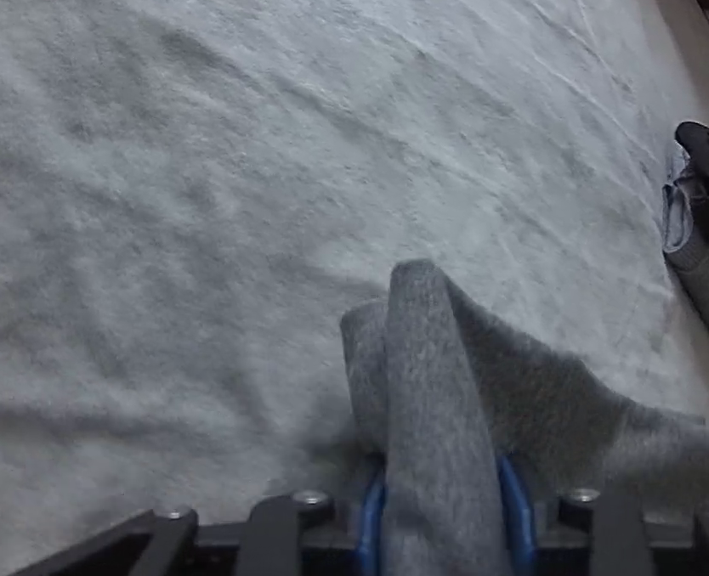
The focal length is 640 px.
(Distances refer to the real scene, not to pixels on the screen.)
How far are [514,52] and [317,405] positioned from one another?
23.3 cm

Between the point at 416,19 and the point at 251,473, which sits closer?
the point at 251,473

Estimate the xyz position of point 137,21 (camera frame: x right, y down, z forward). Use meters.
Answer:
(-0.066, -0.078, 0.168)

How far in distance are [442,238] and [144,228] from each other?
0.11 meters

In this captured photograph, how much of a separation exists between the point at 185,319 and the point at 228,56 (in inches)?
3.50

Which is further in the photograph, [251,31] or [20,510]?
[251,31]

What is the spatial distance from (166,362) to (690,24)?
0.77m

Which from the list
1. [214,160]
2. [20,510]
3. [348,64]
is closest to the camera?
[20,510]

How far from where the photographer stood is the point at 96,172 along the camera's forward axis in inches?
5.80

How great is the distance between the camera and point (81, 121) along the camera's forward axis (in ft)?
0.49

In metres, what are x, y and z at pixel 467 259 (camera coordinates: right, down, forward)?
(0.041, -0.010, 0.229)

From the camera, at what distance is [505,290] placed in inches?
9.36

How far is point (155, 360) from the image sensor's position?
0.14m

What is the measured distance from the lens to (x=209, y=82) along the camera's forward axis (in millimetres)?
180

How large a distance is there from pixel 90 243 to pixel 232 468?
61 mm

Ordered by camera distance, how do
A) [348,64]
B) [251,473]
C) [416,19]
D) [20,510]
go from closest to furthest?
1. [20,510]
2. [251,473]
3. [348,64]
4. [416,19]

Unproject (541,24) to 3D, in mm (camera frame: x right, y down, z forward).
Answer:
(107, -160, 346)

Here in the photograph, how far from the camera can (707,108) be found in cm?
54.6

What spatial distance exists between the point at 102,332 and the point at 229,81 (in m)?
0.09

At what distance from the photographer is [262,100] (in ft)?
0.62

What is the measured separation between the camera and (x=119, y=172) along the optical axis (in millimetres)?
152

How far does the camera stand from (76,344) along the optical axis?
12.8 centimetres
